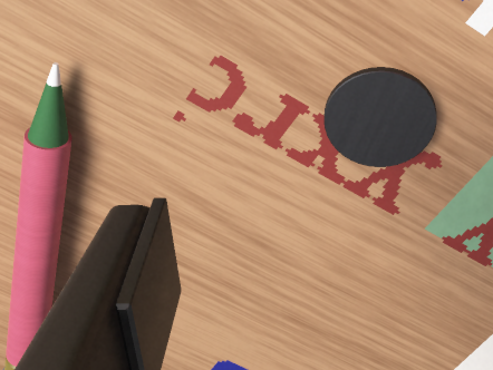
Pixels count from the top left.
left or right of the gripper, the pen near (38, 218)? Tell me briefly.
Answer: Confirmed: left.
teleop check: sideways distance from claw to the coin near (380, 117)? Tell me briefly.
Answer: 0.6 centimetres right or so.
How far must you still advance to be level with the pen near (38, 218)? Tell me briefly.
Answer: Looks like 5.3 centimetres.
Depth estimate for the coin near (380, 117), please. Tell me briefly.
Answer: 15.5 centimetres from the camera.
